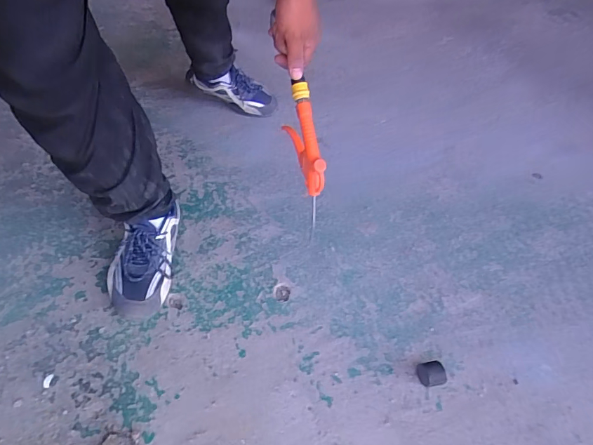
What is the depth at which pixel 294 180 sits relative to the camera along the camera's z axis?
0.945 m

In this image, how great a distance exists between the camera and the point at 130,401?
0.545 metres

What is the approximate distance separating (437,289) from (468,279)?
75mm

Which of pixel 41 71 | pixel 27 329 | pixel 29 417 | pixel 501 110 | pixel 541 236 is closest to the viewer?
pixel 41 71

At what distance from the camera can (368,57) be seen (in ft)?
5.206

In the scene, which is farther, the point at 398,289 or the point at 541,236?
the point at 541,236

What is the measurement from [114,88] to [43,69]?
13.5 centimetres

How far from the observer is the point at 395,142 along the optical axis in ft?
3.905

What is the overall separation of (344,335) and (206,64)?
0.734 metres

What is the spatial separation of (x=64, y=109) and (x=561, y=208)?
1043mm

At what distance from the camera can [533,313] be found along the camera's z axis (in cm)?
75.2

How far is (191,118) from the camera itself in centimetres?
111.5

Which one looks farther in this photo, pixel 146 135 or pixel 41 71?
pixel 146 135

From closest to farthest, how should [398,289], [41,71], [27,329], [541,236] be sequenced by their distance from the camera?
[41,71] < [27,329] < [398,289] < [541,236]

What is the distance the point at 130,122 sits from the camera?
54.9 cm

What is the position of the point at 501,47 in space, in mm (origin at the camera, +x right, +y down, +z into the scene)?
(835, -722, 1703)

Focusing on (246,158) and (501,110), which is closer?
(246,158)

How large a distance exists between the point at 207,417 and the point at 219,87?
32.83 inches

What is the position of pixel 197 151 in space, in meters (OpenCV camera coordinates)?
(-0.262, -0.187, 1.006)

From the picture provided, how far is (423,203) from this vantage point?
95.1 cm

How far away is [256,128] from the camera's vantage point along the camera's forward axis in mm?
1089

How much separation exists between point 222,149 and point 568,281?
2.667ft

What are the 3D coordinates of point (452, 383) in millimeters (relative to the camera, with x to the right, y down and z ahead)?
(233, 244, 618)
